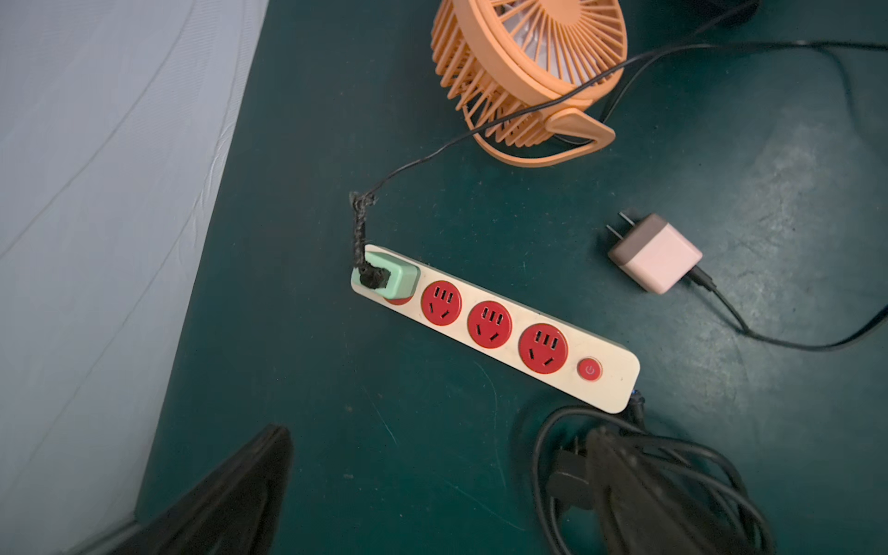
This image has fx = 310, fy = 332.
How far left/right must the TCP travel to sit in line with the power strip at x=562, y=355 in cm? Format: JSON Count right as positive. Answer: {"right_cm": 9.4}
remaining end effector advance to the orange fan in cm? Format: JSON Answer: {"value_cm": 14.6}
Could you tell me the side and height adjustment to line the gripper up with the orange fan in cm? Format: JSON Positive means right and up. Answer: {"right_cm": 4.3, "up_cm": 11.1}
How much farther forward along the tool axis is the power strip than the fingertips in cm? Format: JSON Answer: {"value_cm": 12.2}
